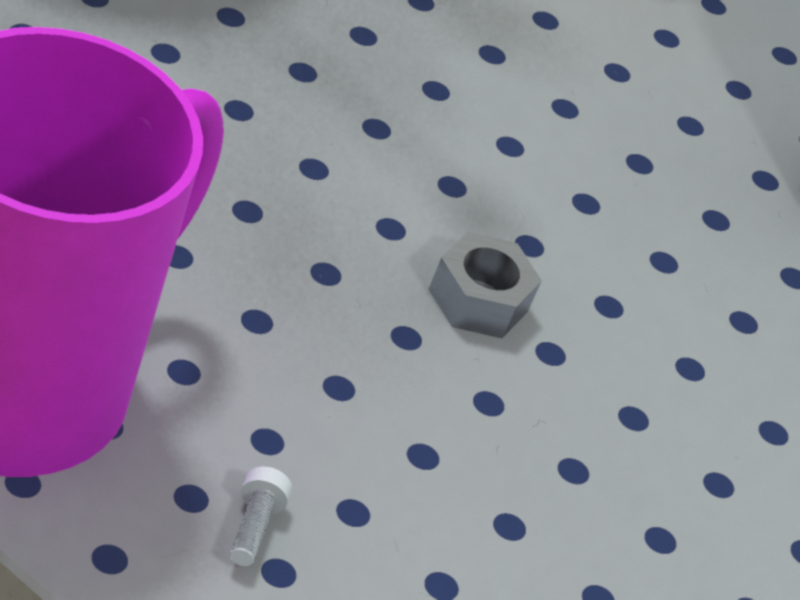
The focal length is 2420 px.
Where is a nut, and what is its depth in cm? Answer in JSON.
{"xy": [491, 270], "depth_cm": 86.5}
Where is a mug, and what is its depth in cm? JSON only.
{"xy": [79, 268], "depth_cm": 68.8}
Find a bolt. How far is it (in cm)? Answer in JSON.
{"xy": [261, 502], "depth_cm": 75.7}
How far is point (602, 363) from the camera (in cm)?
85.8
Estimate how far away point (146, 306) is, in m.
0.725
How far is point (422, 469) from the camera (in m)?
0.800
